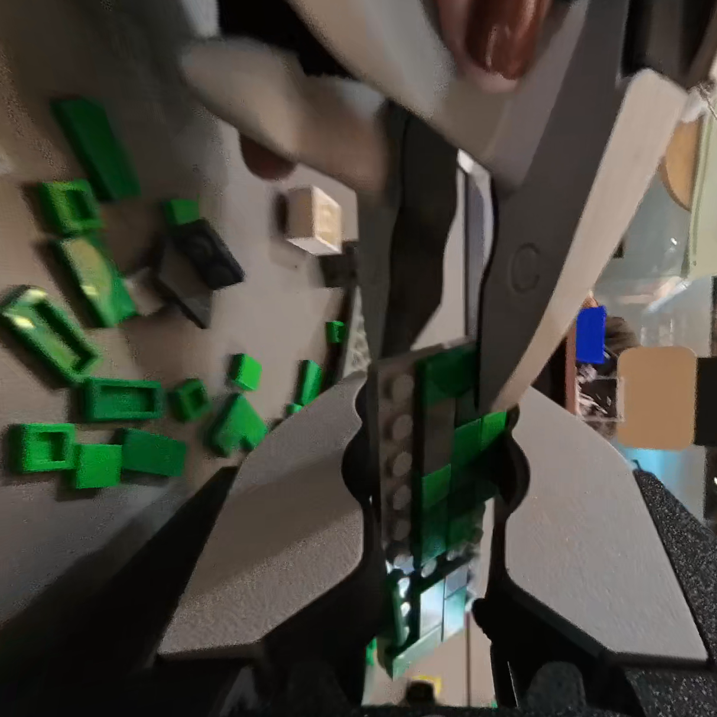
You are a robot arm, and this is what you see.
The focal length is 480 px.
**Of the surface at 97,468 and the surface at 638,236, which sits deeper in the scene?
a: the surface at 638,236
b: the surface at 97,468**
a

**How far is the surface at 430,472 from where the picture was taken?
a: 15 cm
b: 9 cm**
b

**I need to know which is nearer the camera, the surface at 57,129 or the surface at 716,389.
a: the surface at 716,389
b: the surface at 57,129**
b

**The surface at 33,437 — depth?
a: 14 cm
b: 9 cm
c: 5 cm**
b

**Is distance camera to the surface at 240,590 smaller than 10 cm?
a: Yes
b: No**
a

